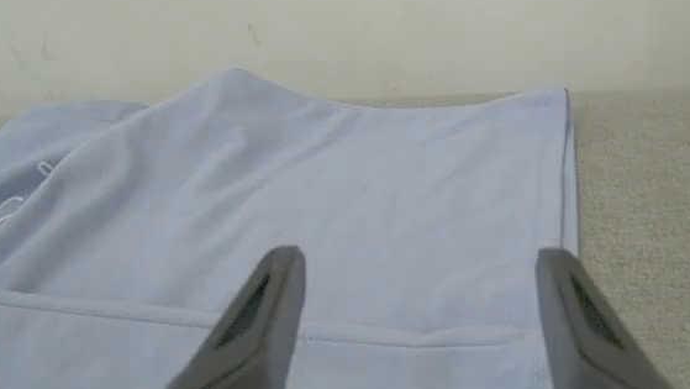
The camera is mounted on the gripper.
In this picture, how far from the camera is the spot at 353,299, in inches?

10.6in or so.

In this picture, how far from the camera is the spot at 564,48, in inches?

19.4in or so.

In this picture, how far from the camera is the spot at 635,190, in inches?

11.4in or so.

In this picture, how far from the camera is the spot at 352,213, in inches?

12.5in or so.

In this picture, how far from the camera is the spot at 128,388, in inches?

10.2in or so.

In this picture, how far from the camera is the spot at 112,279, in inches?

12.3in or so.

